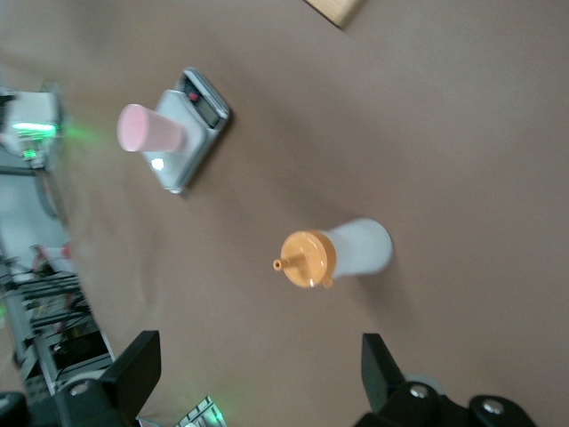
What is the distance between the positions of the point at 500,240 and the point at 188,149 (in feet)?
1.618

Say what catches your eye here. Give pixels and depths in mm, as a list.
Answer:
- bottle (342,255): 341 mm

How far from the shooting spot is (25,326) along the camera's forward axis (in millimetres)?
1368

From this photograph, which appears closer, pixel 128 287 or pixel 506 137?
pixel 506 137

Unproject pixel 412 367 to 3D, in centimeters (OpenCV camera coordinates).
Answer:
(15.7, 19.0, 42.4)

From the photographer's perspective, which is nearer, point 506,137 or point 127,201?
point 506,137

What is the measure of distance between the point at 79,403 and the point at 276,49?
0.544 metres

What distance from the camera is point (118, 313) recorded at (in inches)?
32.45

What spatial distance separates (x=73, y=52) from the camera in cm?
94.2

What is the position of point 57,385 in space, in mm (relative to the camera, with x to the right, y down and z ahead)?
(-902, 671, 1340)

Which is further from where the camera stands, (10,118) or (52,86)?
(52,86)

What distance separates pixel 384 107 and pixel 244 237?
30.1 centimetres

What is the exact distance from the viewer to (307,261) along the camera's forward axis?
0.323m

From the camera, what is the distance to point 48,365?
1.367m

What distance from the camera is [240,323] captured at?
0.594m

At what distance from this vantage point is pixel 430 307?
0.411 meters

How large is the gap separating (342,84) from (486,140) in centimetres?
20.0

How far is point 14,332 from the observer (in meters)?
1.331
